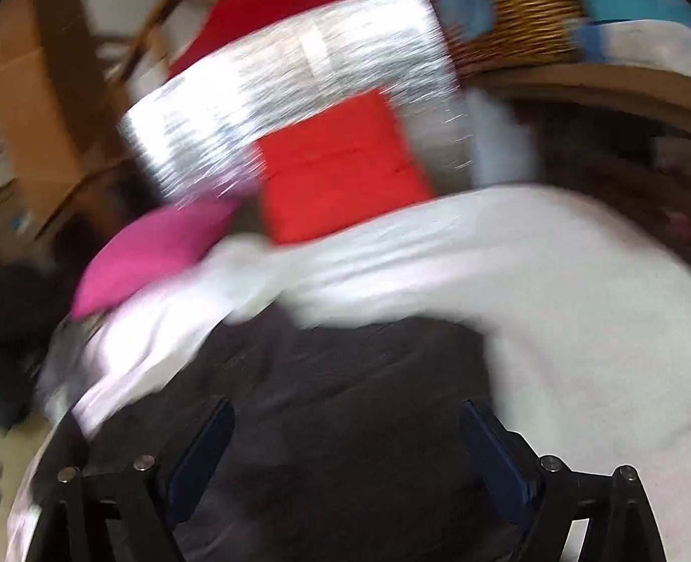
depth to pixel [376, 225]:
58.9 centimeters
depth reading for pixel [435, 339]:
27.0 centimeters
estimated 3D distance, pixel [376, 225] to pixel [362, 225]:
3.8 centimeters
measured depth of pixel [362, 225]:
61.8 centimeters
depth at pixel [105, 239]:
74.8 centimeters
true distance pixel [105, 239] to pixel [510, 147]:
131.1 centimeters
